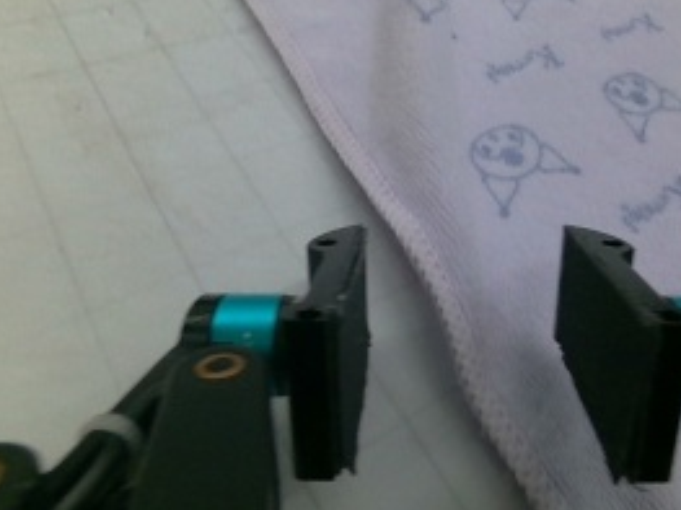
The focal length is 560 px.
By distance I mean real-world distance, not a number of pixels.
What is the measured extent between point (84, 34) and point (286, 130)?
2.53 inches

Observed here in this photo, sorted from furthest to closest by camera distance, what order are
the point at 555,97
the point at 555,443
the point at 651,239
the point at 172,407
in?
1. the point at 555,97
2. the point at 651,239
3. the point at 555,443
4. the point at 172,407

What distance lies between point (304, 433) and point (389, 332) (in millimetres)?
44

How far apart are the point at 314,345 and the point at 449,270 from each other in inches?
1.55

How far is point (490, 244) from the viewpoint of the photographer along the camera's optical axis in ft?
0.37

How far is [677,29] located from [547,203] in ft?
0.36

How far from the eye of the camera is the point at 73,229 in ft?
0.40

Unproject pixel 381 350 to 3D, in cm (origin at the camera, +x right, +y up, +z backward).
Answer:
(0.8, -1.9, -11.1)

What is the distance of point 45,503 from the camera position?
0.190 feet

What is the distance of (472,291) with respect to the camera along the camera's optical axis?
10.0 centimetres

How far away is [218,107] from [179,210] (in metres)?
0.04

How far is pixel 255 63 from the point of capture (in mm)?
159

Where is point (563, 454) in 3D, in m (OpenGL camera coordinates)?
(0.035, -0.031, -0.085)

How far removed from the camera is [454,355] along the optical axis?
10.6cm

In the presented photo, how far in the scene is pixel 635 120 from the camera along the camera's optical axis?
0.503 ft

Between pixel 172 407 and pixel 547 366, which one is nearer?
pixel 172 407

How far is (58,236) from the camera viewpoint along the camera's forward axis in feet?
0.40

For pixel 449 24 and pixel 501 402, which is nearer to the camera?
pixel 501 402

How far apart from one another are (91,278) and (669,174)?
0.460ft

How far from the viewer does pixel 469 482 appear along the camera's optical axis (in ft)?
0.32

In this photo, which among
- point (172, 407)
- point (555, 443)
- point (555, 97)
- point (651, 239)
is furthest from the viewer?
point (555, 97)

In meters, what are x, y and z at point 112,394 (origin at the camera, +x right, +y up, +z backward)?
(-0.039, -0.024, -0.103)

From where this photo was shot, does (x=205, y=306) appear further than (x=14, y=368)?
No
